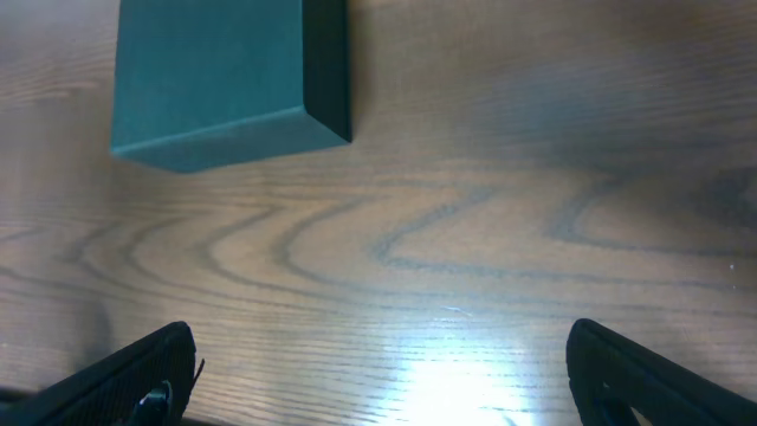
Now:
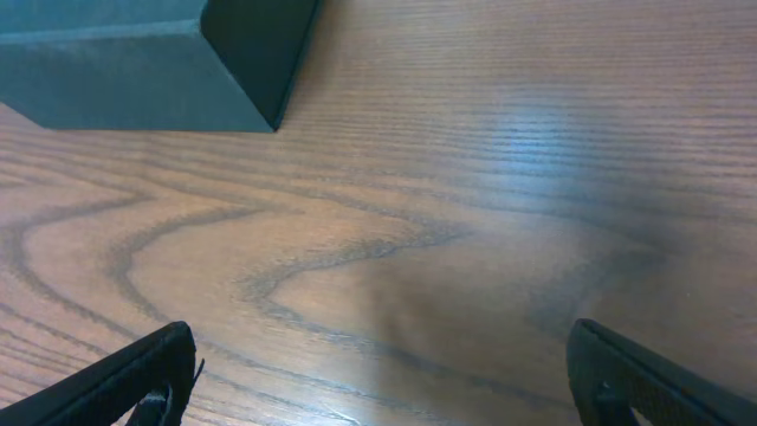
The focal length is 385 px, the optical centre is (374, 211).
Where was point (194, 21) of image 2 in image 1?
[301, 107]
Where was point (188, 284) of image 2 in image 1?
[331, 257]
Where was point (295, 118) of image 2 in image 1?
[361, 129]
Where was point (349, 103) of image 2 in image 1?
[396, 110]
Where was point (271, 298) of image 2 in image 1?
[387, 255]
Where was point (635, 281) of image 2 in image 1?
[606, 198]
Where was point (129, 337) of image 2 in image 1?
[308, 295]
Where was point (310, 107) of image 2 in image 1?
[369, 118]
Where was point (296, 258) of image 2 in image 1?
[394, 227]
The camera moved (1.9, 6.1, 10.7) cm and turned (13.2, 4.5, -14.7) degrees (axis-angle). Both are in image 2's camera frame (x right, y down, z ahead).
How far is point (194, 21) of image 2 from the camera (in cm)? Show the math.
In image 1: (301, 107)
Lens distortion: small
Corrected for the turn = (301, 107) rotated by (-13.2, -4.5, 14.7) degrees = (290, 178)
Shift in y = 178 - 21 = 157 px
Pixels from centre = 178 - 211 = -33 px
Depth = (focal length * move down - pixels from centre * move ahead) / shift = (385 * 6.1 - (-33) * 10.7) / 157 = (2348.5 - (-353.1)) / 157 = 2701.6 / 157 = 17.2 cm
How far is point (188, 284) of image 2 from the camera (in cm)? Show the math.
In image 1: (331, 257)
Lens distortion: small
Corrected for the turn = (331, 257) rotated by (-13.2, -4.5, 14.7) degrees = (274, 334)
Shift in x = 274 - 188 = 86 px
Pixels from centre = 274 - 374 = -100 px
Depth = (focal length * move right - pixels from centre * move ahead) / shift = (385 * 1.9 - (-100) * 10.7) / 86 = (731.5 - (-1070)) / 86 = 1801.5 / 86 = 20.9 cm
